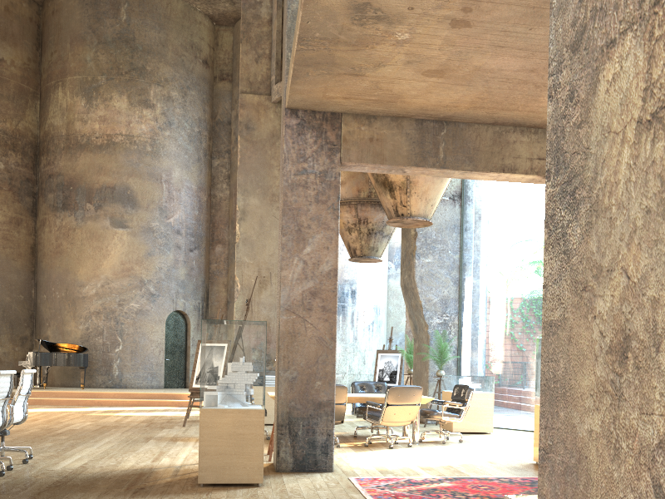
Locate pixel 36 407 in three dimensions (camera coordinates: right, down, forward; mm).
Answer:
(-6857, 3644, 16911)

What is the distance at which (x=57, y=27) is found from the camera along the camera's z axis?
2231 centimetres

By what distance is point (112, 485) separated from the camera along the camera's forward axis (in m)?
6.55

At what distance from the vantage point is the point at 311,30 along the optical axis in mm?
6281

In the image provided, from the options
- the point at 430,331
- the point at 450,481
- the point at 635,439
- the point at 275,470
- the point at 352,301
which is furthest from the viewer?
the point at 352,301

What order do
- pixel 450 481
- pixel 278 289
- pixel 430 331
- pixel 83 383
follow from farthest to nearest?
pixel 83 383
pixel 430 331
pixel 278 289
pixel 450 481

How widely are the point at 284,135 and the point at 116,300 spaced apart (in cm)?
1400

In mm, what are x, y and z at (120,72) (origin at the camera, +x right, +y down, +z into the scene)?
(-5869, -4803, 21648)

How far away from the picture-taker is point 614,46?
1084 millimetres

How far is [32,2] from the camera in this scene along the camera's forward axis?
76.0ft

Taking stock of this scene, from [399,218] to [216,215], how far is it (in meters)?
11.6

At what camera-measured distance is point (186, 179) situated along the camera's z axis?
2221 cm

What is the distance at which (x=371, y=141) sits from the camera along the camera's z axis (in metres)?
8.16

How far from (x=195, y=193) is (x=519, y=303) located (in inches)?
639

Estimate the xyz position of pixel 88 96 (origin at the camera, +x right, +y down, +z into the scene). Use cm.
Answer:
(-674, -413, 2155)

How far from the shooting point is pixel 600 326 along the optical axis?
1042 millimetres

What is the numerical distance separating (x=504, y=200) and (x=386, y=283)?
577 cm

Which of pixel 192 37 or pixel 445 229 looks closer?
pixel 445 229

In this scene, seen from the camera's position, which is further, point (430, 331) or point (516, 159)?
point (430, 331)

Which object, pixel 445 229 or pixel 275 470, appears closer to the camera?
pixel 275 470

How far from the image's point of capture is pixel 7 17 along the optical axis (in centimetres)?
2231

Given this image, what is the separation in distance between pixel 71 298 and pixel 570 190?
21074 mm

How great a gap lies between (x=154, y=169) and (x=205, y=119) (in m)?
2.64
